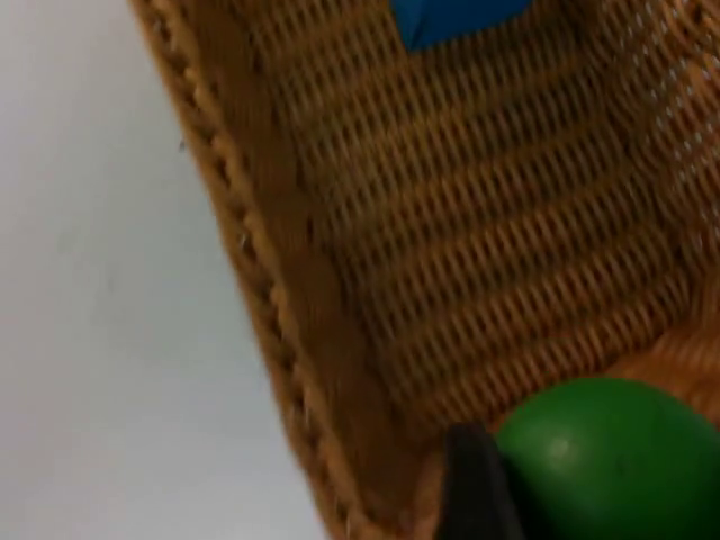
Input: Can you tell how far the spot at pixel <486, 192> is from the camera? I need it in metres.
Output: 0.27 metres
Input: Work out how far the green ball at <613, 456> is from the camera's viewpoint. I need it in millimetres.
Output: 103 millimetres
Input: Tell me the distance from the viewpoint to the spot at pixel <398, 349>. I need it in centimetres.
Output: 26 centimetres
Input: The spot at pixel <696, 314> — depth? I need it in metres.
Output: 0.27 metres
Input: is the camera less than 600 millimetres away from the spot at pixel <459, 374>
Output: Yes
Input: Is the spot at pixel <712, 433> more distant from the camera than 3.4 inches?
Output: Yes
